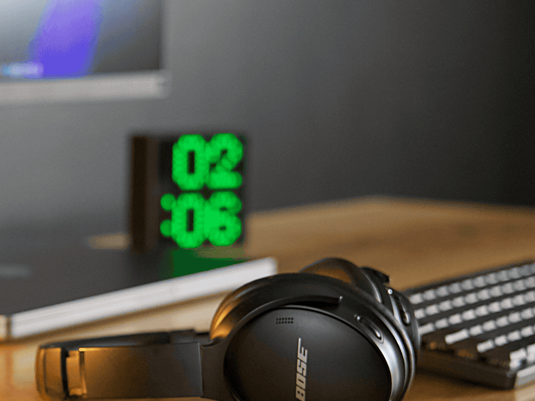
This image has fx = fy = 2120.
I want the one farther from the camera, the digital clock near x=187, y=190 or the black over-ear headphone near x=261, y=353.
the digital clock
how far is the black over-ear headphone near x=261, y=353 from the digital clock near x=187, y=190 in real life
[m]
0.47 m
